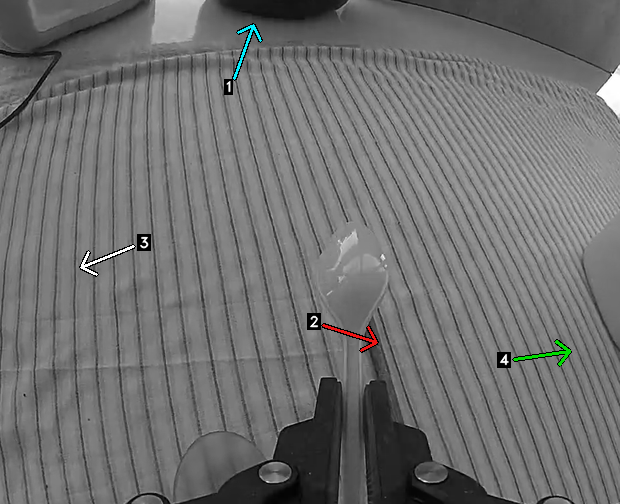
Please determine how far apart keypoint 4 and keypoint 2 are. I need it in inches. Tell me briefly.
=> I get 4.5 in.
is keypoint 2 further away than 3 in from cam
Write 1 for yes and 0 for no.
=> 1
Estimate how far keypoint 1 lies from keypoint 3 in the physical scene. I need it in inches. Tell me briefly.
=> About 10.1 in.
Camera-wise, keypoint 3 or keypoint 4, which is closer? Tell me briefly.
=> That's keypoint 3.
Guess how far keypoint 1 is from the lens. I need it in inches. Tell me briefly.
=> The camera is 12.4 in from keypoint 1.
